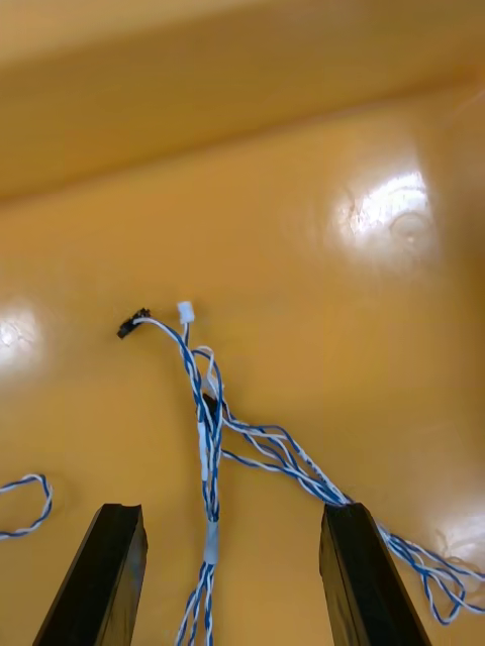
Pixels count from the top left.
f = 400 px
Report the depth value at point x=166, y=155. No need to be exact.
Approximately 15 cm.
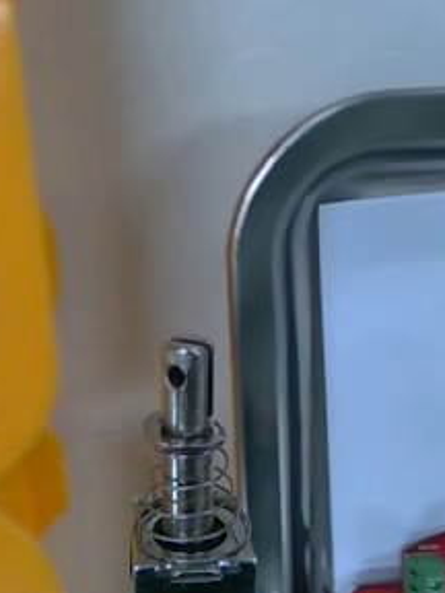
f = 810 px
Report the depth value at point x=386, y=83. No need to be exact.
Approximately 21 cm.
